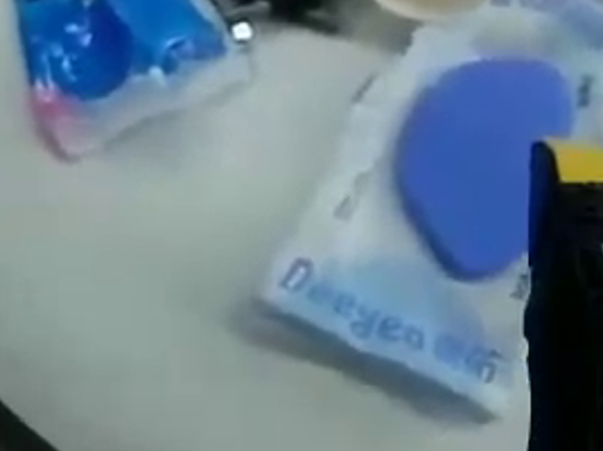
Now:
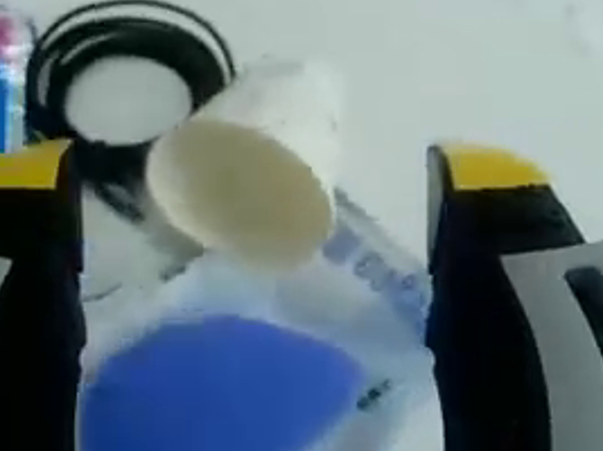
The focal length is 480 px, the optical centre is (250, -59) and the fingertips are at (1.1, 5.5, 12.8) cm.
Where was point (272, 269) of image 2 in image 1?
[468, 23]
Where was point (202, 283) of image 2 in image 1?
[429, 48]
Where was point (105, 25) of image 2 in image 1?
out of view
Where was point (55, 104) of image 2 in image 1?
out of view
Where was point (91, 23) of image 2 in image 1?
out of view
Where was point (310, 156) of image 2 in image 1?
out of view
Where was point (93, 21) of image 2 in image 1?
out of view
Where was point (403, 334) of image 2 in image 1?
[579, 37]
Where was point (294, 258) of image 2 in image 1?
[478, 10]
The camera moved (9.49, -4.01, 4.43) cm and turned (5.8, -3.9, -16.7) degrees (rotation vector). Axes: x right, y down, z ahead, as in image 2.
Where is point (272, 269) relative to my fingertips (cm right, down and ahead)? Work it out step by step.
Match in image 1: (468, 23)
Lens distortion: too large to triangulate
Estimated depth: about 16.1 cm
Right of the camera: about 0.9 cm
Down from the camera: about 13.3 cm
Offset = (right, down, depth) - fingertips = (0.9, 13.3, 16.1) - (1.1, 5.5, 12.8) = (-0.2, 7.8, 3.3) cm
If I closed now, would that point be between the fingertips? no
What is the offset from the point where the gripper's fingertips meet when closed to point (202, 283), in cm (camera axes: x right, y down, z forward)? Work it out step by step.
Match in image 1: (429, 48)
Lens distortion: too large to triangulate
Estimated depth: about 15.3 cm
Right of the camera: about -1.9 cm
Down from the camera: about 13.5 cm
Offset = (right, down, depth) - fingertips = (-1.9, 13.5, 15.3) - (1.1, 5.5, 12.8) = (-3.0, 8.0, 2.5) cm
If I closed now, would that point be between the fingertips? no
